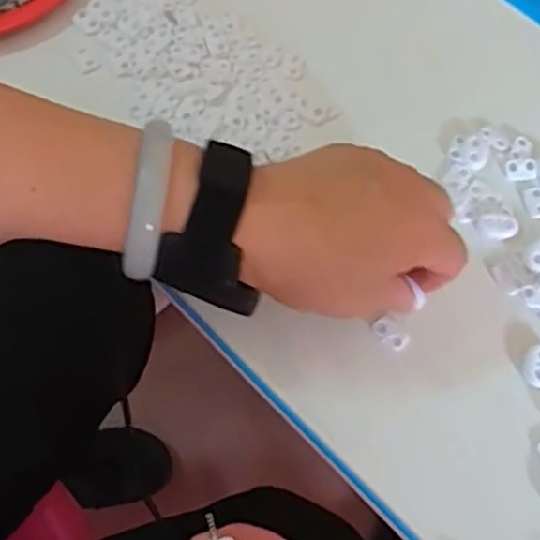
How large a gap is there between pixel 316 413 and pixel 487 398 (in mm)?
86

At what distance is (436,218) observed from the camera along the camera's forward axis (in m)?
0.320

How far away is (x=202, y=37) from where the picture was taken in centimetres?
43.4

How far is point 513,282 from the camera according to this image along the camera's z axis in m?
0.385

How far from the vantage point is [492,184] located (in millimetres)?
409

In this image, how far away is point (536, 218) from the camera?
1.320ft

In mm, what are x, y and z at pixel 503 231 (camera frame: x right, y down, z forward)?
(127, -23, 395)

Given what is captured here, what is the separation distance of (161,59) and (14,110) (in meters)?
0.161

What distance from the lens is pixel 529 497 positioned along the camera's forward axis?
1.141 feet

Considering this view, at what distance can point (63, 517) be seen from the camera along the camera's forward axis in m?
0.575

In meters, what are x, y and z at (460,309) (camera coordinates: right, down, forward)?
(0.100, 0.020, 0.381)

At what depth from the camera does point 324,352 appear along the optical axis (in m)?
0.371

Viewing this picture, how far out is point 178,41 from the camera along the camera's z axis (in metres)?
0.431

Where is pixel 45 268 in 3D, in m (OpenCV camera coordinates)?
(-0.170, -0.003, 0.533)
